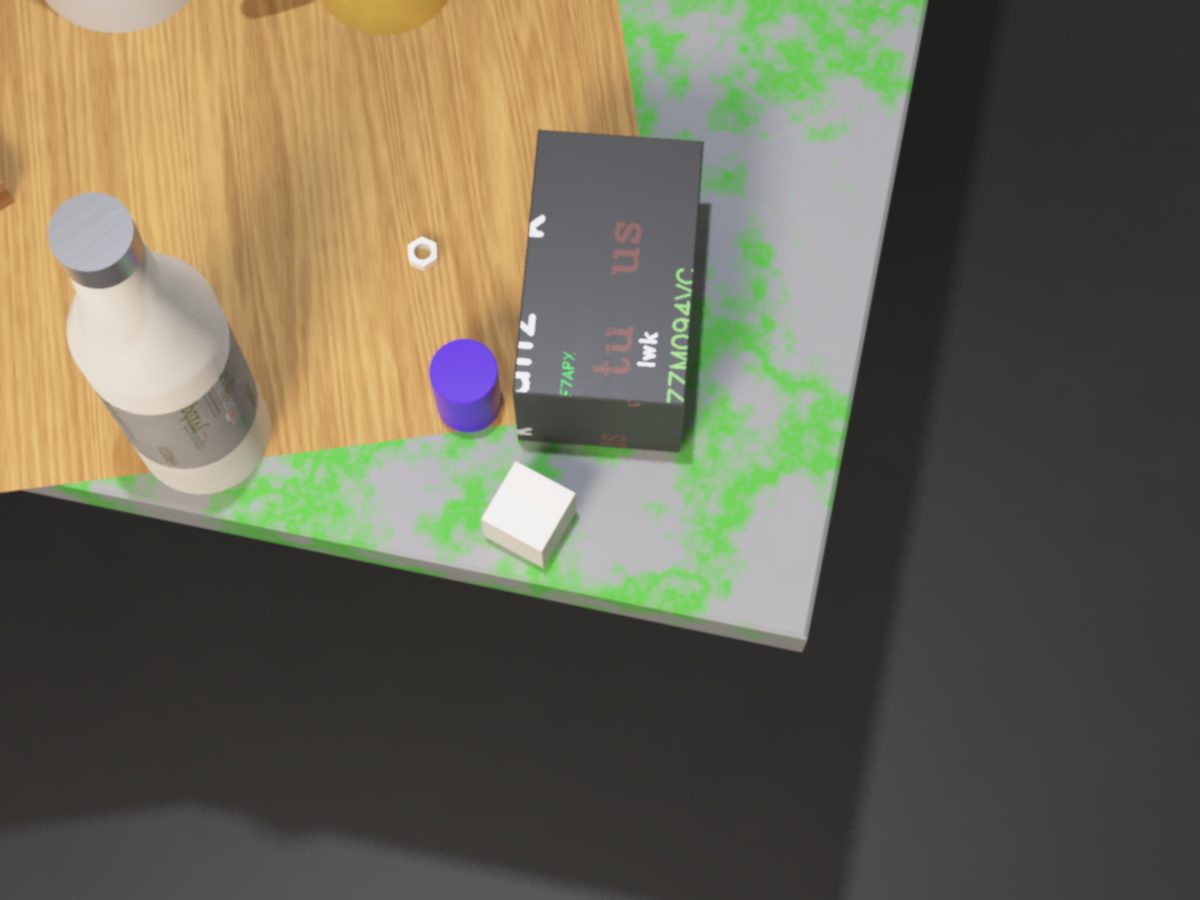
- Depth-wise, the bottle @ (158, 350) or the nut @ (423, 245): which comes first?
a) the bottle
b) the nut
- a
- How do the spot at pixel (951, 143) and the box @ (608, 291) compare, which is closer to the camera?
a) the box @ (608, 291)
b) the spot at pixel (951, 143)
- a
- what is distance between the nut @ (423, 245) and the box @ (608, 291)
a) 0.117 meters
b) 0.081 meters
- a
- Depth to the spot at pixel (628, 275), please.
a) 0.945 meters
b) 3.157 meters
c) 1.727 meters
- a
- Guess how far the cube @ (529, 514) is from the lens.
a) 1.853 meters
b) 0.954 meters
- b
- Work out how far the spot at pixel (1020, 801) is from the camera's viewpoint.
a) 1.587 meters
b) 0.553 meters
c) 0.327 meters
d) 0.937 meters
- a
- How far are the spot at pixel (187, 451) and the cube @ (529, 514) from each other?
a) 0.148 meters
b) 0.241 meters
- a
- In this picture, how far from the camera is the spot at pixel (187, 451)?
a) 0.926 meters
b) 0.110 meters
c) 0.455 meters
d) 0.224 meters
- a
